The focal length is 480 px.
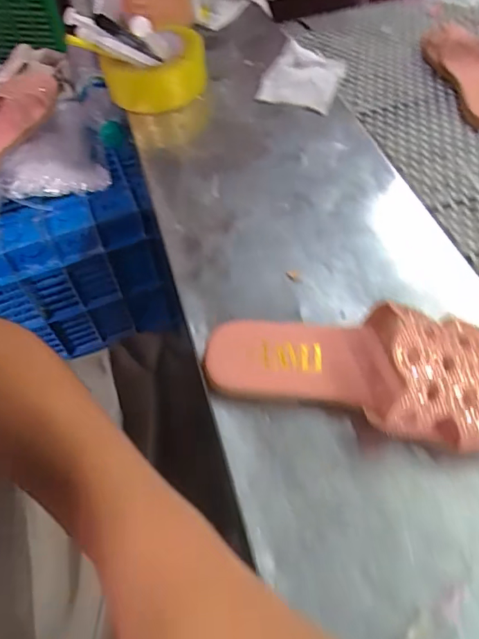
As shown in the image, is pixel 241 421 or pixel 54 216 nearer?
pixel 241 421

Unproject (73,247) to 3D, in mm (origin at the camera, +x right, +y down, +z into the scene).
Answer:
(-221, -97, 625)

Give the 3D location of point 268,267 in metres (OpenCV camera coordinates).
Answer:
(0.025, -0.047, 0.417)

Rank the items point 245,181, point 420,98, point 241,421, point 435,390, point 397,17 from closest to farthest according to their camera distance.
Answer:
point 435,390 < point 241,421 < point 245,181 < point 420,98 < point 397,17

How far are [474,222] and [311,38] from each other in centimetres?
41.2

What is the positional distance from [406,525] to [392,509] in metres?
0.012

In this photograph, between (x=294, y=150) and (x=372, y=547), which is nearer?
(x=372, y=547)

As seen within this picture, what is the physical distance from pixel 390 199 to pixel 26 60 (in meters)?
0.648

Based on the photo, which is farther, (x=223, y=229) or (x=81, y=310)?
(x=81, y=310)

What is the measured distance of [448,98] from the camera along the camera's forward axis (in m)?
0.575

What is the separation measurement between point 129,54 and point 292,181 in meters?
0.255

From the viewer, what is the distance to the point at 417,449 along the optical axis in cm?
33.7

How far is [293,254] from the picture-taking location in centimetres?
42.2

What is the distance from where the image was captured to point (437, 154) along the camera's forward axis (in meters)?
0.524

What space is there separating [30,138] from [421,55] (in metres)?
0.558

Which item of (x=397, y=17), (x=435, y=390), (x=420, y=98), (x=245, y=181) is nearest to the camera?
(x=435, y=390)

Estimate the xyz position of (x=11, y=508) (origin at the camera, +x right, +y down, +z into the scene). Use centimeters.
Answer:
(-16.8, 13.8, 36.1)

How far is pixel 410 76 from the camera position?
61.2 centimetres

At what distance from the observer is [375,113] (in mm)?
566

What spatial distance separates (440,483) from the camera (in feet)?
1.069

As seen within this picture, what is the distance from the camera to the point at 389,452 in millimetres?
340

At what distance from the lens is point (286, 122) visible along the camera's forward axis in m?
0.525

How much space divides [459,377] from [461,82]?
1.516ft
